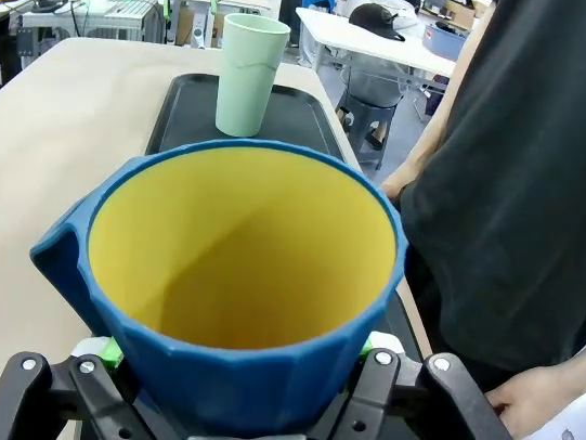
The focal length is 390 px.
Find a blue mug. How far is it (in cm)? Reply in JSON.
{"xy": [239, 263], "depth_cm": 13.8}
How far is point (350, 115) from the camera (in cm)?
218.0
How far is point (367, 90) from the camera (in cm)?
206.0
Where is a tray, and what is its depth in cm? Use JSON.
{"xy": [297, 120], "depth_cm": 63.7}
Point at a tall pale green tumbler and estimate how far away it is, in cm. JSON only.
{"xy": [256, 39], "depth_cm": 46.0}
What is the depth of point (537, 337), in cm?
27.9
